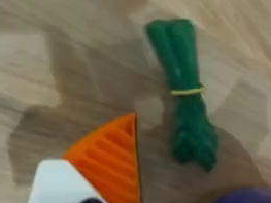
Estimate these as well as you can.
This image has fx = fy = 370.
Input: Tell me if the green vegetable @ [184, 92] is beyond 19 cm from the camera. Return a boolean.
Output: true
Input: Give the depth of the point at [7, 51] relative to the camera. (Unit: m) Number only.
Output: 0.221
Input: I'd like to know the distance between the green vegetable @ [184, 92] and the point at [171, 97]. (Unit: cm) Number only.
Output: 1.8
